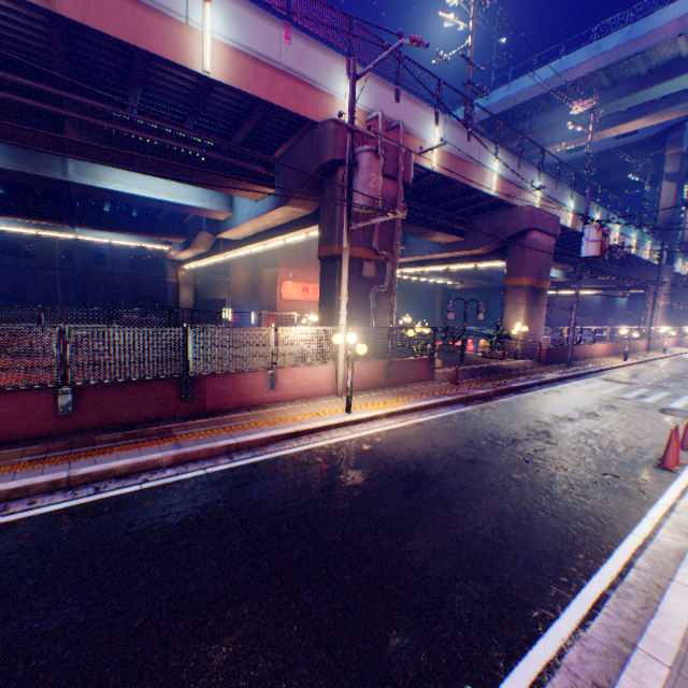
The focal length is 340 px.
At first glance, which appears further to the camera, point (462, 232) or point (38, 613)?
point (462, 232)

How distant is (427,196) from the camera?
749 inches

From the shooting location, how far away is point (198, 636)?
10.5 ft

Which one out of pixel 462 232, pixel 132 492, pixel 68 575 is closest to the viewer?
pixel 68 575

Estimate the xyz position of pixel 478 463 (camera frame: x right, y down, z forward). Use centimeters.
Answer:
(279, 248, 711)

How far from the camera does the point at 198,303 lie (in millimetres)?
39000

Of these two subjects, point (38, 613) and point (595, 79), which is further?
point (595, 79)

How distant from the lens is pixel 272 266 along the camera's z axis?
100 ft

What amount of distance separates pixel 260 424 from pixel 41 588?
484 cm

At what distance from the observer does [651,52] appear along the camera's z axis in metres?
28.4

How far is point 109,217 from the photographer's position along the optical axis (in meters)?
25.1

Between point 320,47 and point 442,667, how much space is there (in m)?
15.9

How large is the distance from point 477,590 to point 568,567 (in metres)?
1.36

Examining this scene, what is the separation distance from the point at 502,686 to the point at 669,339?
4868cm

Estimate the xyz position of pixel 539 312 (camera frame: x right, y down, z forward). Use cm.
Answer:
(1263, -205, 2227)

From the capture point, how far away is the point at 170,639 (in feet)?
10.4

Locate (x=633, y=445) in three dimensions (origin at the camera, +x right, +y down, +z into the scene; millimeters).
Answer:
(7178, 2517, 8523)

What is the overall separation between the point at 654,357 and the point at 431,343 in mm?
24794

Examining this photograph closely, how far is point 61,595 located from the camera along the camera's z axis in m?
3.58

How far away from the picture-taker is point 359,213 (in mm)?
10109

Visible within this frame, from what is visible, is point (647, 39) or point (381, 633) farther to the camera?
point (647, 39)

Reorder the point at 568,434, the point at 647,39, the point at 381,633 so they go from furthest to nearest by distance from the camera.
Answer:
the point at 647,39, the point at 568,434, the point at 381,633

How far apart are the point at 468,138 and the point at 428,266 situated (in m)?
11.4
